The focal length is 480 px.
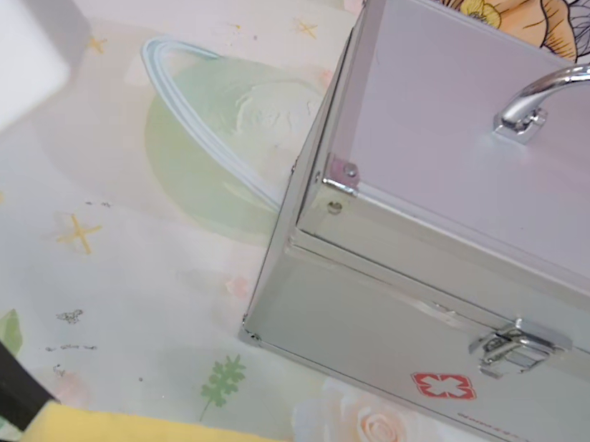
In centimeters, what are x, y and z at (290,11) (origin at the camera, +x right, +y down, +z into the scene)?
(-0.9, -20.5, 54.3)

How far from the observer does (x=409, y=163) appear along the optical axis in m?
0.22

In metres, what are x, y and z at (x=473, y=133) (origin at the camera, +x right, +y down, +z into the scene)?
(0.084, -0.037, 0.247)

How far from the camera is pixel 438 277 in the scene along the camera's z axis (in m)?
0.23

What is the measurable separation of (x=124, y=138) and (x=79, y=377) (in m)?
0.18

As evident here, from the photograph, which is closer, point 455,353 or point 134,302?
point 455,353

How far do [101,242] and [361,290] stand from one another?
188 millimetres

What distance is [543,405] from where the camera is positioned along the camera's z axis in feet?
0.95

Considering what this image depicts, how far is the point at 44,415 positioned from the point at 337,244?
6.05 inches

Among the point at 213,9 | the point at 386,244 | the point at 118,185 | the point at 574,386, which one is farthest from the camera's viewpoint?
the point at 213,9

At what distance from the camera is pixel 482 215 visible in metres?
0.22

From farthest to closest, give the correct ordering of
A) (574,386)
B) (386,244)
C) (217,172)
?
(217,172) > (574,386) > (386,244)

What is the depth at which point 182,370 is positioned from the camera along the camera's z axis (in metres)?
0.30

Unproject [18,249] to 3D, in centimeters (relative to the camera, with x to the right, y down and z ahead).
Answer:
(-18.6, 1.9, 30.4)

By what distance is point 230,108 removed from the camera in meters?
0.44

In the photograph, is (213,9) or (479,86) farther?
(213,9)

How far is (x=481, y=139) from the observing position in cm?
24.7

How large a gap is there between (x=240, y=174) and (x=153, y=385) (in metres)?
0.18

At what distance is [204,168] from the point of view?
0.39m

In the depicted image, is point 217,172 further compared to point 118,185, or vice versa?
point 217,172

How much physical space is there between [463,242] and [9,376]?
0.579 ft

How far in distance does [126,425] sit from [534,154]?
0.746 feet

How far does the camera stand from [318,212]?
0.711ft
